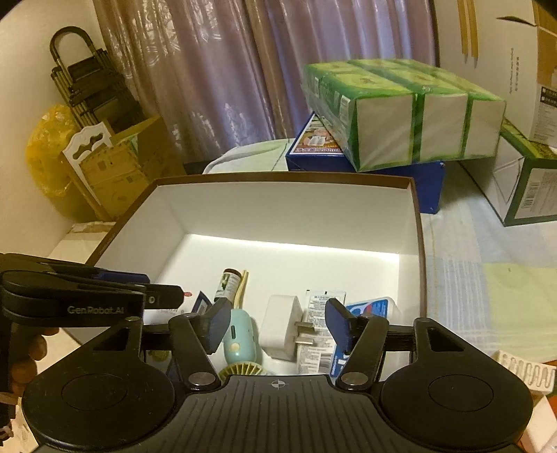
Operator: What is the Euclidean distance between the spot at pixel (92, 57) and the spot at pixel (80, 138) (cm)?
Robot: Between the spot at pixel (92, 57) and the spot at pixel (80, 138), the distance is 73.7cm.
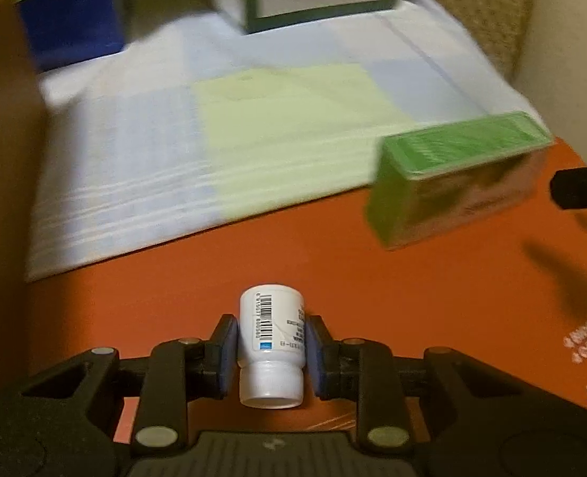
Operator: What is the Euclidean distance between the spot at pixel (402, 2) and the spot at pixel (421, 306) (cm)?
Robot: Between the spot at pixel (402, 2) and the spot at pixel (421, 306), the distance is 39.2cm.
